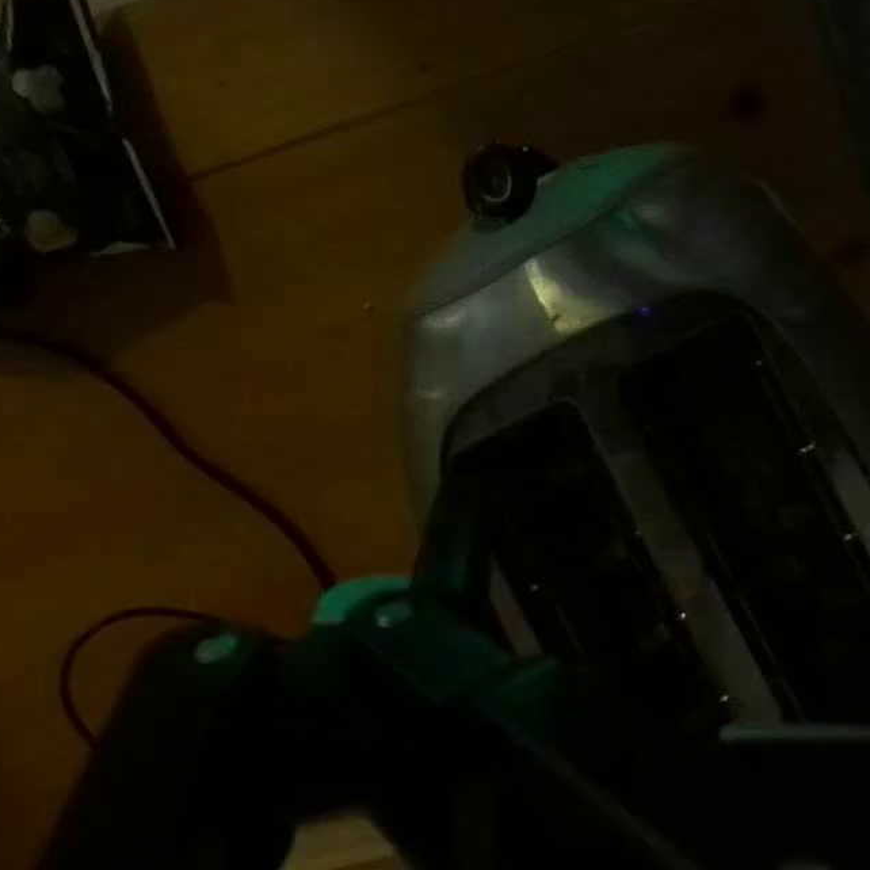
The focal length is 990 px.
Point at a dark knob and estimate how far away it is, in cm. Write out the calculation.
Pixel: (503, 167)
Edges: (475, 215), (524, 145)
Span in pixels = sqrt((524 - 475)**2 + (215 - 145)**2) = 85 px
Physical span ~ 2.5 cm
Distance from the camera = focal length * physical span / span in pixels = 990 * 2.5 / 85 = 29.1 cm
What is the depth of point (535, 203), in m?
0.269
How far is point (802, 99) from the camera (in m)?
0.412
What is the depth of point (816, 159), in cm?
41.5
